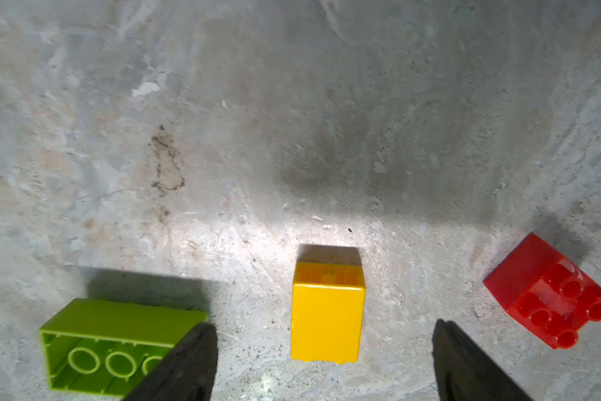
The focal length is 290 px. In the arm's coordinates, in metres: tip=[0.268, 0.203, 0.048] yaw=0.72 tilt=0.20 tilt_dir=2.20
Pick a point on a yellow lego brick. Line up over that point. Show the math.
Yellow lego brick: pixel (327, 286)
Going straight down, the gripper lands at: (320, 279)
Gap right in the picture ≈ 0.002 m
Gap up in the picture ≈ -0.002 m
Picture right, in the arm's axes = (cos(yaw), sin(yaw)) = (cos(0.72), sin(0.72)) = (0.752, 0.659)
Picture up, in the arm's axes = (-sin(yaw), cos(yaw)) = (-0.659, 0.752)
Move = gap right * picture right + gap up * picture up = 0.002 * (0.752, 0.659) + (-0.002) * (-0.659, 0.752) = (0.003, 0.000) m
Goal = tip + move = (0.268, 0.203) + (0.003, 0.000) = (0.271, 0.203) m
Distance to move = sqrt(0.003^2 + 0.000^2) = 0.003 m
Lined up before moving (within 0.02 m)? 0.003 < 0.02, so yes
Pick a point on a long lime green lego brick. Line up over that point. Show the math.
Long lime green lego brick: pixel (106, 341)
Going straight down, the gripper lands at: (320, 279)
Gap right in the picture ≈ -0.098 m
Gap up in the picture ≈ -0.030 m
Picture right, in the arm's axes = (cos(yaw), sin(yaw)) = (cos(0.72), sin(0.72)) = (0.752, 0.659)
Picture up, in the arm's axes = (-sin(yaw), cos(yaw)) = (-0.659, 0.752)
Move = gap right * picture right + gap up * picture up = -0.098 * (0.752, 0.659) + (-0.030) * (-0.659, 0.752) = (-0.054, -0.087) m
Goal = tip + move = (0.268, 0.203) + (-0.054, -0.087) = (0.214, 0.116) m
Distance to move = sqrt((-0.054)^2 + (-0.087)^2) = 0.102 m
Lined up before moving (within 0.02 m)? 0.102 >= 0.02, so no
